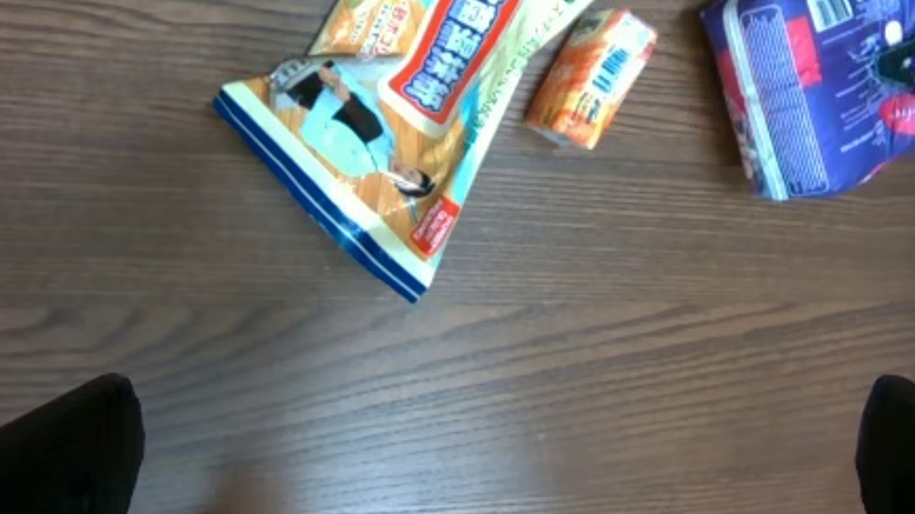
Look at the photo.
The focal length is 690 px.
Input: Fingertips to the packet at x=802, y=26: how far? Answer in a sentence.
Output: Distance is 13.6 inches.
Input: which way to nudge the arm for the snack bag at x=365, y=121, left or right
Tell me briefly.
Output: Left, I think.
Input: Along the line the hand is pointing, how far ahead of the fingertips does the snack bag at x=365, y=121 lie? Tell me briefly.
Output: Roughly 9.4 inches.
